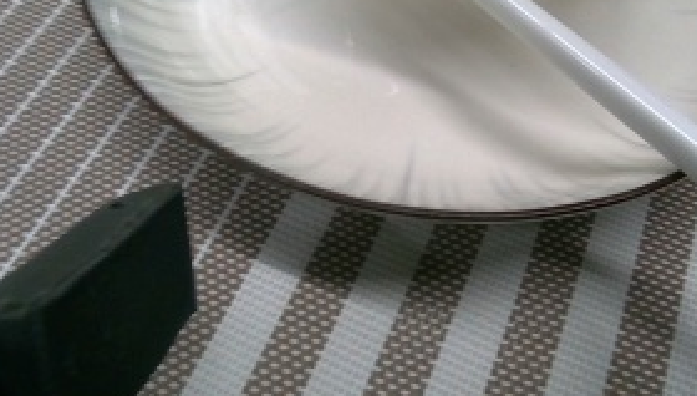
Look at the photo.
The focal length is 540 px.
So is the plate at (x=285, y=85) further from the camera than 30 centimeters, would you say? -> no
The placemat at (x=434, y=369) to the chopstick at (x=568, y=61), how far in cm? Round it. -> about 7 centimeters
Between the placemat at (x=434, y=369) and the chopstick at (x=568, y=61), what's closest to the camera? -> the chopstick
distance from the spot at (x=683, y=354) to the plate at (x=285, y=85) in cm? Round it. -> about 11 centimeters
